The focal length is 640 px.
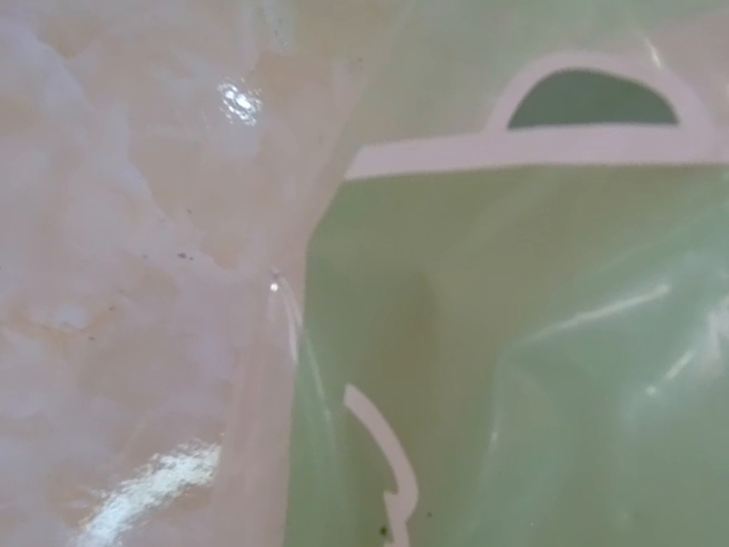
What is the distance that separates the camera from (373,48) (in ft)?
0.570

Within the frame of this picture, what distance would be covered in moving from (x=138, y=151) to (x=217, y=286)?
34 mm

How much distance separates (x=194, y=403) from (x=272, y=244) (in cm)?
3.9

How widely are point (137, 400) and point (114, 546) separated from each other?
0.099 ft

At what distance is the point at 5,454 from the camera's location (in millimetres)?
144

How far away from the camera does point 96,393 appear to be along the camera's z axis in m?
0.149

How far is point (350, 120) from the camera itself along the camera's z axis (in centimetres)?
16.9

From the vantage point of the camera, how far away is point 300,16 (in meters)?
0.173

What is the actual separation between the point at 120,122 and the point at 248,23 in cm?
3.8

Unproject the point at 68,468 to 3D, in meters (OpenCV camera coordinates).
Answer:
(-0.064, 0.041, 0.145)

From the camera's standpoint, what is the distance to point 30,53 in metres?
0.164

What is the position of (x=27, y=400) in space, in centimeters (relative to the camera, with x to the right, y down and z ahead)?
(-7.2, 2.7, 14.7)

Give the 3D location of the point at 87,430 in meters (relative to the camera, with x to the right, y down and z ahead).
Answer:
(-0.060, 0.034, 0.147)

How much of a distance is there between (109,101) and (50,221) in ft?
0.096

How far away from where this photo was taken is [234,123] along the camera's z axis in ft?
0.543

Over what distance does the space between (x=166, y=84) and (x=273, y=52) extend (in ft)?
0.086

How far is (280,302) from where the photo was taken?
15.7 centimetres

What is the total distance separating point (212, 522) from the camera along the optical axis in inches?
5.71
